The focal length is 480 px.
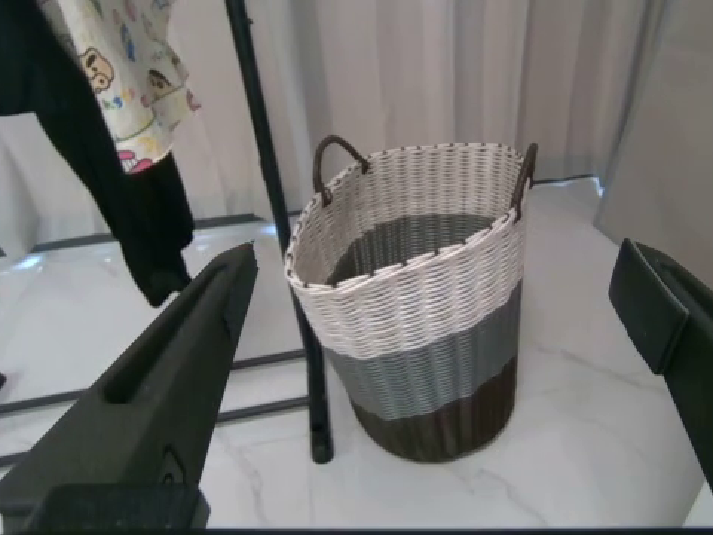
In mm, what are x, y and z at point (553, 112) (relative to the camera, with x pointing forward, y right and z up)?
(1551, 658, 518)

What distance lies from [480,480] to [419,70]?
115.3cm

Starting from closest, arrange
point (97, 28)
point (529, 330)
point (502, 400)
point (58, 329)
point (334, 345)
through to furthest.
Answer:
point (97, 28) → point (334, 345) → point (502, 400) → point (529, 330) → point (58, 329)

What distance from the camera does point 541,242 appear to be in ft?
4.56

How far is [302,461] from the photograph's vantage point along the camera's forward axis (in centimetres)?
89.2

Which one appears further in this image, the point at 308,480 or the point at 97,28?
the point at 308,480

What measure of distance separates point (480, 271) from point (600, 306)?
69.2cm

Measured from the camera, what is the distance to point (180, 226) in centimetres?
80.1

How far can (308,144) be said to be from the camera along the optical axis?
1.49 m

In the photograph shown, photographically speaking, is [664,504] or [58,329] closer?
[664,504]

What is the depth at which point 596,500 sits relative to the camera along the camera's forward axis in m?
0.76

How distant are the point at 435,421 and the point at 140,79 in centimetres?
62.4

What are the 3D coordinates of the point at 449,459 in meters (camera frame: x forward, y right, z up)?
(0.842, 0.166, -0.343)

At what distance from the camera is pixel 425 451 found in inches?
32.16

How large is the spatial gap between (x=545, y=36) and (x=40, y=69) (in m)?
1.35

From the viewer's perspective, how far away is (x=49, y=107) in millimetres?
575

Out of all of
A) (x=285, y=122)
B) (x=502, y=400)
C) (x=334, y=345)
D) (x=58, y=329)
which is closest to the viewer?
(x=334, y=345)

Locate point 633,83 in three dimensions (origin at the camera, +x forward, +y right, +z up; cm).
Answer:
(149.0, 90.7, 60.1)

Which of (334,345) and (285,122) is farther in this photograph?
(285,122)

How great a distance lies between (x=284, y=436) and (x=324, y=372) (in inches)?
6.07

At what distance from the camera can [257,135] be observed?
73.9 cm

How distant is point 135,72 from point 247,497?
27.04 inches

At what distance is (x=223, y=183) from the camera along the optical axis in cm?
165.1
